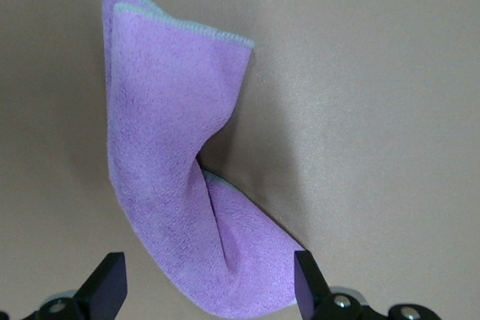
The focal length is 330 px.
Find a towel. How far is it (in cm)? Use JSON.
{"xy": [174, 71], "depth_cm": 18.3}
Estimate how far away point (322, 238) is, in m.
0.229
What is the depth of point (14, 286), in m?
0.245
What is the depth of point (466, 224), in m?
0.222
